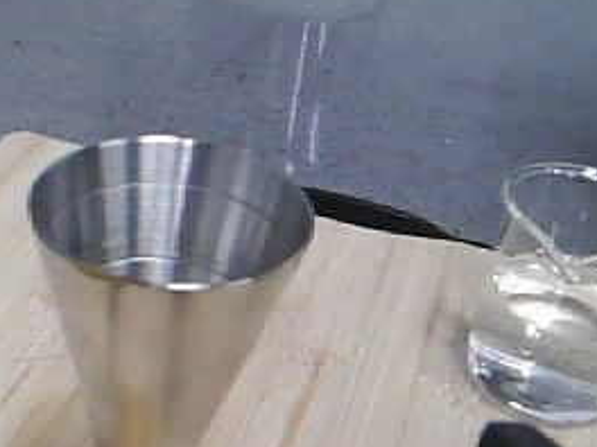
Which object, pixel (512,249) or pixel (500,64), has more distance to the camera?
pixel (500,64)
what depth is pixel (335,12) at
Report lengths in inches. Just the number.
25.7
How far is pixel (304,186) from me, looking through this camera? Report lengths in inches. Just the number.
18.4
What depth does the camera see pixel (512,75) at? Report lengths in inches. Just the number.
23.8
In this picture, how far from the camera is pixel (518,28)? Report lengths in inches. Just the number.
26.3
